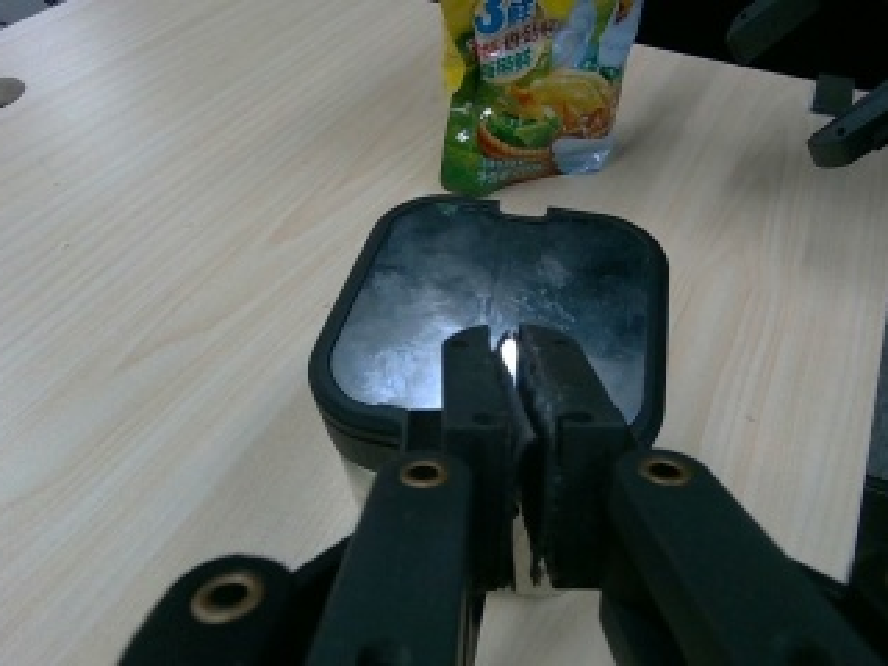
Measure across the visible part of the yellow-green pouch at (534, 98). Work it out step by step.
True size ~ 8.1 cm
Edges: (448, 98), (617, 98)
Size in pixels = 617 - 448 = 169 px
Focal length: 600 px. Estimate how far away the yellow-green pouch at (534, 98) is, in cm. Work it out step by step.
Distance from the camera = focal length * true size / size in pixels = 600 * 8.1 / 169 = 28.8 cm
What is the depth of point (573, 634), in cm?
17.3
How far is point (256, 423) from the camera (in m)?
0.219
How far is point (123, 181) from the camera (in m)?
0.313
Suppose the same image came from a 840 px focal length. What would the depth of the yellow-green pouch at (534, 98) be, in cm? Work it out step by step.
Distance from the camera = focal length * true size / size in pixels = 840 * 8.1 / 169 = 40.3 cm
